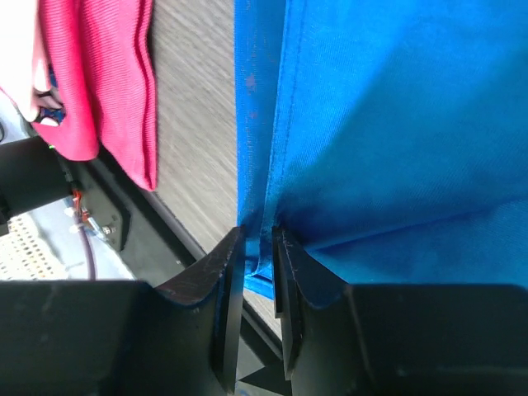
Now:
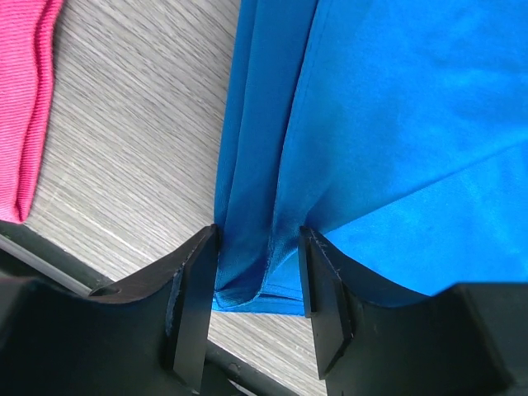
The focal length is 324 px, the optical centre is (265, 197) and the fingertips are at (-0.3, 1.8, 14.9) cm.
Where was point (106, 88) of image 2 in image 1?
[181, 82]
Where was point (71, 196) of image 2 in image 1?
[174, 173]
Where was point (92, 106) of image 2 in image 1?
[176, 98]
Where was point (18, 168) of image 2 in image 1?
[142, 148]
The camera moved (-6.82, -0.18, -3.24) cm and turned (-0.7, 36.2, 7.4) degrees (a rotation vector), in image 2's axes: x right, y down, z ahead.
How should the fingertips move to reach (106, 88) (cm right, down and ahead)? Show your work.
Match in image 1: (181, 82)
Lens distortion: small
With the camera's turn undone = (181, 82) rotated by (0.7, -36.2, -7.4) degrees = (-162, 48)
Parallax in x = -162 - 106 = -268 px
Pixels from centre = -162 - 265 = -427 px
Depth = (focal length * move right - pixels from centre * move ahead) / parallax = (324 * (-6.82) - (-427) * (-3.24)) / (-268) = (-2209.68 - 1383.48) / (-268) = -3593.16 / (-268) = 13.4 cm
Right of the camera = (x - centre x) * depth / focal length = (106 - 265) * 13.4 / 324 = -6.6 cm
Down from the camera = (y - centre y) * depth / focal length = (88 - 197) * 13.4 / 324 = -4.5 cm
Offset = (right, down, depth) - fingertips = (-6.6, -4.5, 13.4) - (-0.3, 1.8, 14.9) = (-6.3, -6.3, -1.5) cm
If I closed now, would that point be between the fingertips? no
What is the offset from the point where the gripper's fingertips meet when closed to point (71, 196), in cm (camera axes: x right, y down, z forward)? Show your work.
Match in image 1: (174, 173)
Lens distortion: small
With the camera's turn undone = (174, 173) rotated by (0.7, -36.2, -7.4) degrees = (-153, 192)
Parallax in x = -153 - 71 = -224 px
Pixels from centre = -153 - 265 = -418 px
Depth = (focal length * move right - pixels from centre * move ahead) / parallax = (324 * (-6.82) - (-418) * (-3.24)) / (-224) = (-2209.68 - 1354.32) / (-224) = -3564 / (-224) = 15.9 cm
Right of the camera = (x - centre x) * depth / focal length = (71 - 265) * 15.9 / 324 = -9.5 cm
Down from the camera = (y - centre y) * depth / focal length = (196 - 197) * 15.9 / 324 = 0.0 cm
Offset = (right, down, depth) - fingertips = (-9.5, 0.0, 15.9) - (-0.3, 1.8, 14.9) = (-9.2, -1.8, 1.0) cm
If I closed now, would that point be between the fingertips? no
